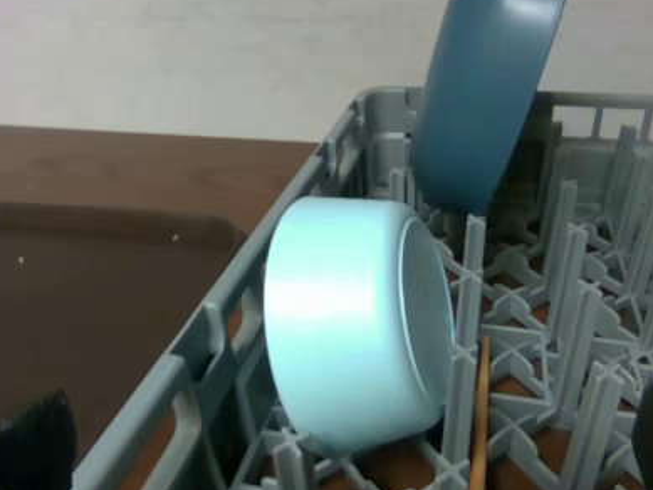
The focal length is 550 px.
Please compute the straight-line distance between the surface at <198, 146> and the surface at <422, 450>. 48.1 centimetres
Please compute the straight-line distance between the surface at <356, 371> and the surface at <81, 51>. 62.5 centimetres
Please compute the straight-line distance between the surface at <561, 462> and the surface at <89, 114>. 67.7 centimetres
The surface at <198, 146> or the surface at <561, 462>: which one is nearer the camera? the surface at <561, 462>
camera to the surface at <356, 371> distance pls 20.3 centimetres
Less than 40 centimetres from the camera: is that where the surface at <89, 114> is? no
